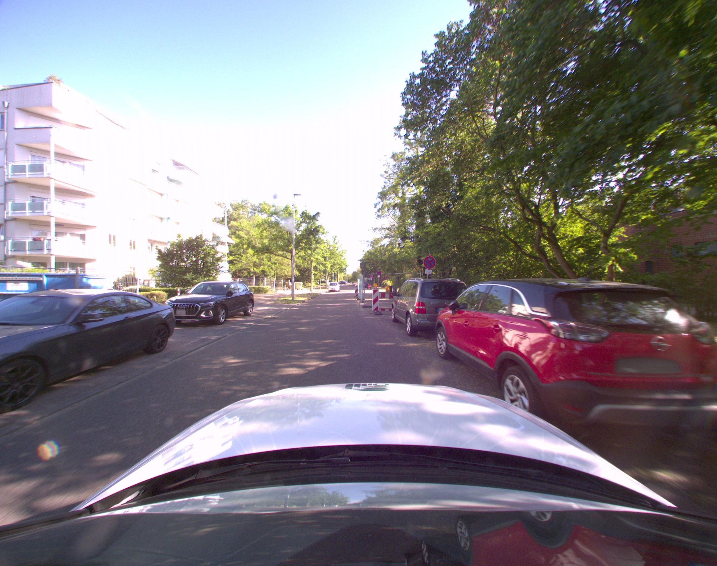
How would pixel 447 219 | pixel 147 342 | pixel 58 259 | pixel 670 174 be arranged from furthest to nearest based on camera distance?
1. pixel 58 259
2. pixel 447 219
3. pixel 147 342
4. pixel 670 174

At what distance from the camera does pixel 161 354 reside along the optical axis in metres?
5.95

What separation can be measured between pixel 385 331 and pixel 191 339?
5521 millimetres

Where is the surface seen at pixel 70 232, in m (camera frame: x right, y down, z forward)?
(-23.95, -3.99, 21.95)

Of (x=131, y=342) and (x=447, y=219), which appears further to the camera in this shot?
(x=447, y=219)

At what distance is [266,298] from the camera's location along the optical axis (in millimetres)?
24006

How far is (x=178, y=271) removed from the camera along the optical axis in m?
19.4

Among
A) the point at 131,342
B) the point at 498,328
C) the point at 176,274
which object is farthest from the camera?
the point at 176,274

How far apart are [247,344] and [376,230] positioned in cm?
2522

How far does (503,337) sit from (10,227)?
3315 centimetres

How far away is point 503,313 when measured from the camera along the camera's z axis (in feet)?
10.6

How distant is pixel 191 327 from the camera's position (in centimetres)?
928

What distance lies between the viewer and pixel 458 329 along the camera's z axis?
443 centimetres

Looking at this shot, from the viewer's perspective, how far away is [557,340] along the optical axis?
243 centimetres

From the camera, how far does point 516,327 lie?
2.90m

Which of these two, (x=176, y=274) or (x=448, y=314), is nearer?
(x=448, y=314)

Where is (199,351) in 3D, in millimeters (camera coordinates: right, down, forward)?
(-3886, 1645, 6353)

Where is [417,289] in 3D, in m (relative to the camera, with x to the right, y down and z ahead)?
(1.49, 0.22, 7.49)

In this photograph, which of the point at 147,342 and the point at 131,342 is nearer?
the point at 131,342

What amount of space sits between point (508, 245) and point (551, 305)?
1136 centimetres

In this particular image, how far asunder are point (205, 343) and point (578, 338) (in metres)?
7.73

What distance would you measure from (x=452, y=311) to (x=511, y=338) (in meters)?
1.79

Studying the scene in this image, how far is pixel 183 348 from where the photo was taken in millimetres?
6500
